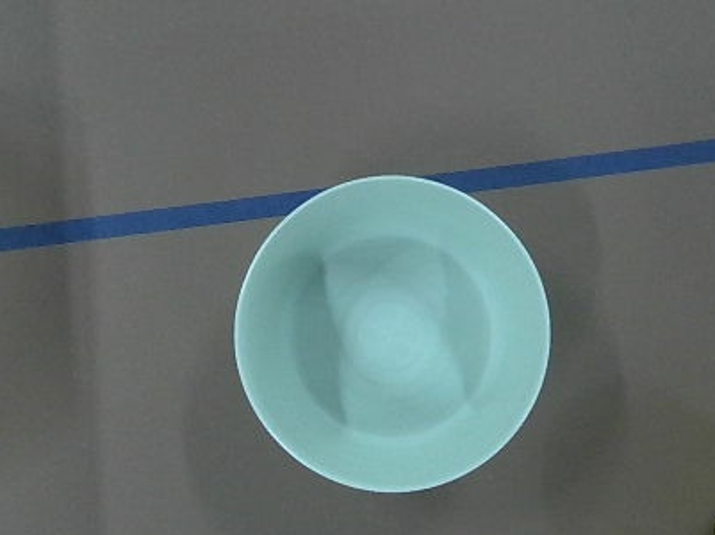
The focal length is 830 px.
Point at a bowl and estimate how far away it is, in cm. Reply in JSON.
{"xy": [393, 316], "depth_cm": 35.2}
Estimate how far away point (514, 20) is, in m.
0.367
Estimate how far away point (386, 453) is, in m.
0.335
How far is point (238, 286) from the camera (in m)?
0.354
